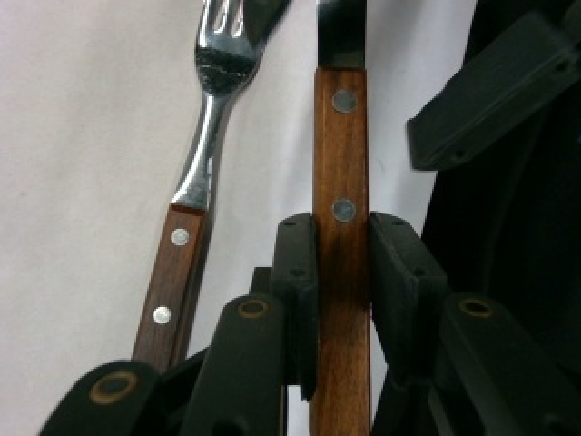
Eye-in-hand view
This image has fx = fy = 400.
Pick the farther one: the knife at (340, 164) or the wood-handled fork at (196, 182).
the wood-handled fork
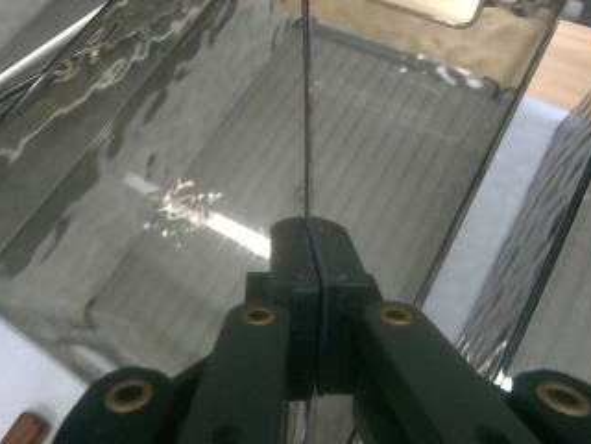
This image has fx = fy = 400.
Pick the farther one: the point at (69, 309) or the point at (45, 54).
the point at (45, 54)
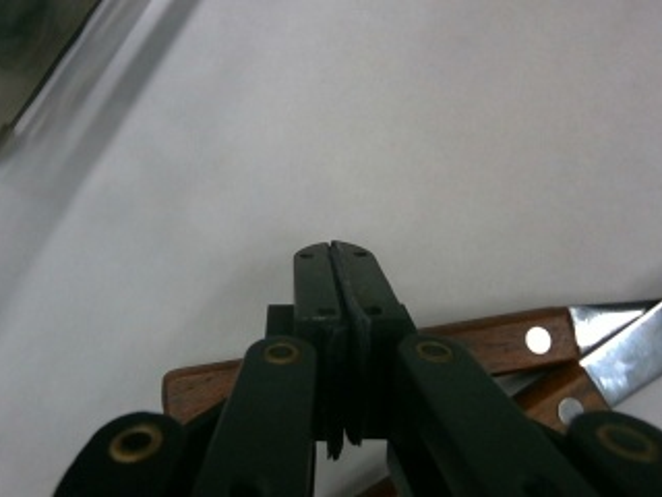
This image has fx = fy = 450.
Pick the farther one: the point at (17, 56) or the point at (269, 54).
the point at (269, 54)
